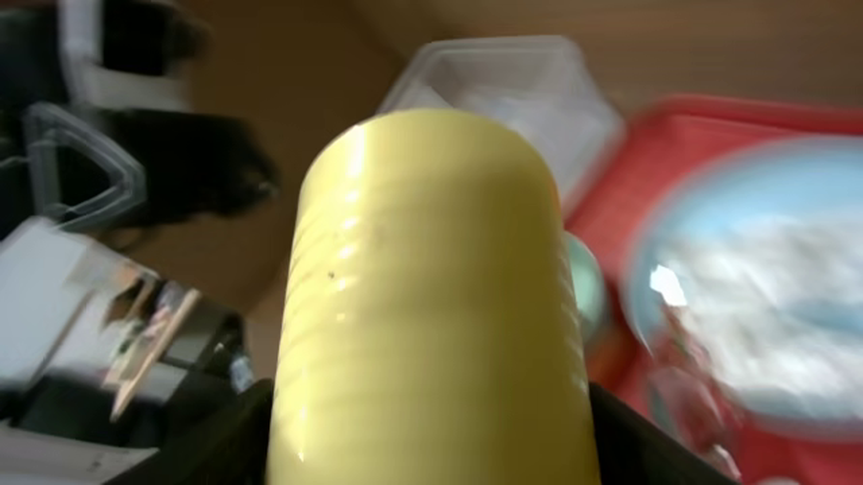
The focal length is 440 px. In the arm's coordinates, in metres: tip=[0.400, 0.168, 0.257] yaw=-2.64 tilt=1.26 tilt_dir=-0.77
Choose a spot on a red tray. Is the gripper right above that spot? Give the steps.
Red tray: pixel (699, 127)
Spot straight below the gripper: (426, 402)
Offset right in the image ≈ 0.089 m
Offset up in the image ≈ 0.288 m
Image right, in the arm's axes = (cos(yaw), sin(yaw)) = (cos(-2.64), sin(-2.64)) = (-0.877, -0.481)
Image up, in the arm's axes = (-sin(yaw), cos(yaw)) = (0.481, -0.877)
Move = offset right × image right + offset up × image up = 0.089 × (-0.877, -0.481) + 0.288 × (0.481, -0.877) = (0.060, -0.295) m
New position = tip + move = (0.400, 0.168) + (0.060, -0.295) = (0.460, -0.127) m
Distance to move = √(0.060² + (-0.295)²) = 0.301 m
Lined up (within 0.02 m)? 0.301 ≥ 0.02, so no
